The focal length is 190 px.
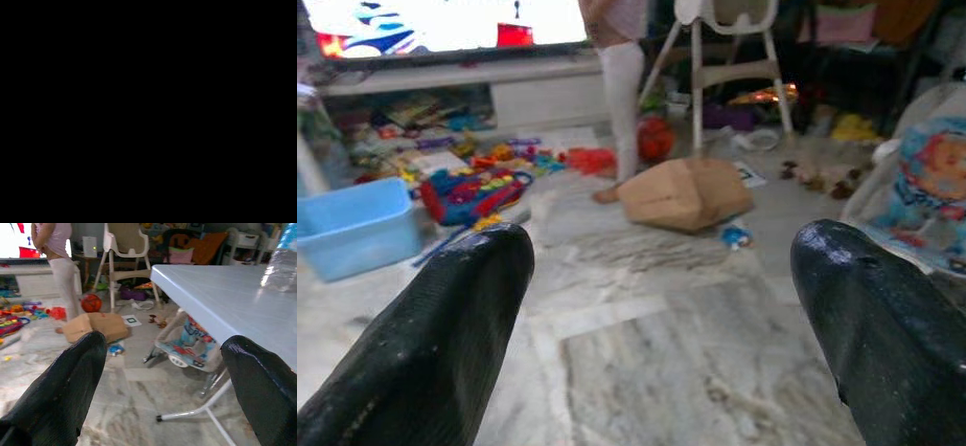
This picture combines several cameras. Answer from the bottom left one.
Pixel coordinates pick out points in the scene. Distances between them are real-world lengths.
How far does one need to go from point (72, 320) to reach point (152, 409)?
82.7 cm

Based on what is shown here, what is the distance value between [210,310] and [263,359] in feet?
0.94

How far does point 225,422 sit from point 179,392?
27.8 centimetres

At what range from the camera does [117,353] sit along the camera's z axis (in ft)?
4.38

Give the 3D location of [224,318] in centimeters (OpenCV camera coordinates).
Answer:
(13.2, -2.2, 32.0)

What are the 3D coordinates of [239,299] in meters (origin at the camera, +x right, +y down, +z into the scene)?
(0.195, -0.068, 0.399)

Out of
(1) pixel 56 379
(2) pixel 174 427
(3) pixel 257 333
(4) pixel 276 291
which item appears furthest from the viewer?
(2) pixel 174 427

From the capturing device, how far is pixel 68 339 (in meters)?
1.38

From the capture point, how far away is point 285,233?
0.43m

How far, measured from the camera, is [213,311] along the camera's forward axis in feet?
1.12

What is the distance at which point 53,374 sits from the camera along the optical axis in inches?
2.45

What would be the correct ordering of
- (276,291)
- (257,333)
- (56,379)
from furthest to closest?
1. (276,291)
2. (257,333)
3. (56,379)

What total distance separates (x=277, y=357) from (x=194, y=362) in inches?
39.42

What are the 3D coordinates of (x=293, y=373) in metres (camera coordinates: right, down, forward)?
(0.051, 0.014, 0.065)

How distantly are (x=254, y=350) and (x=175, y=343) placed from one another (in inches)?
46.86

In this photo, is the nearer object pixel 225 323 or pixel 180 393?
pixel 225 323

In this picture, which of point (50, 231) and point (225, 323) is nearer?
point (225, 323)

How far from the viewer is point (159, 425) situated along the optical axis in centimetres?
92.6

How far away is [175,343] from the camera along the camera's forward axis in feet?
4.13

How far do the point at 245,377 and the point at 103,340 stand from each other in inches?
2.70

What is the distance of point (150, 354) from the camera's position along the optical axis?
126.9 cm

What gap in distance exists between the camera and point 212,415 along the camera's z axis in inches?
32.11
